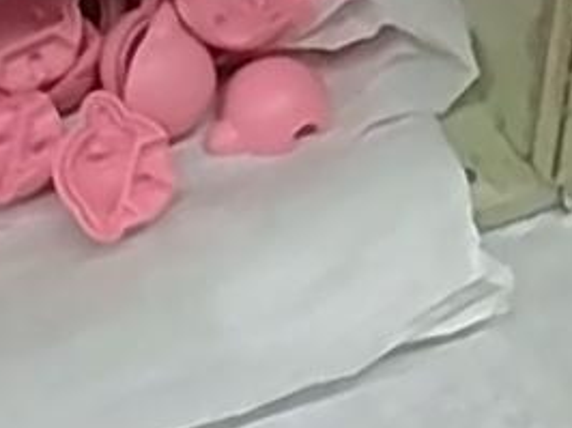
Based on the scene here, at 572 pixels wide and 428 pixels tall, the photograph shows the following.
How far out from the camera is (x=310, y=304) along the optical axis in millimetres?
346

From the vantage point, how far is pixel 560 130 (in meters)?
0.355

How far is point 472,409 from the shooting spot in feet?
1.139

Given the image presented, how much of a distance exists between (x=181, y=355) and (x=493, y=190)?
0.093 meters

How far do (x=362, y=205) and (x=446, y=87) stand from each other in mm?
40

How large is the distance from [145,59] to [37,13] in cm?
3.1

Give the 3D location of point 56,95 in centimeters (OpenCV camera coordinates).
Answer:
(-5.7, -3.0, 36.5)

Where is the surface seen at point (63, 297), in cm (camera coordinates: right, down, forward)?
(-5.3, 2.0, 34.5)

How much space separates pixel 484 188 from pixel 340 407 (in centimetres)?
7.0

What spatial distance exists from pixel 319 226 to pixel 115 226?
5.0 centimetres

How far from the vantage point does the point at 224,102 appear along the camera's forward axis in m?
0.374

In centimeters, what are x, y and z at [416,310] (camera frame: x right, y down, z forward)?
(3.0, 2.3, 34.4)

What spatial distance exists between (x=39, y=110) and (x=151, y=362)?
0.072 meters

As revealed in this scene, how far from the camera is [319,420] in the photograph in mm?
346

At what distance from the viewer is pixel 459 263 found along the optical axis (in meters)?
0.349

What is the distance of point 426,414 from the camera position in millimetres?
347

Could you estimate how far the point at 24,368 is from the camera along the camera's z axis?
0.335 metres

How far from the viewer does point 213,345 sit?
340mm
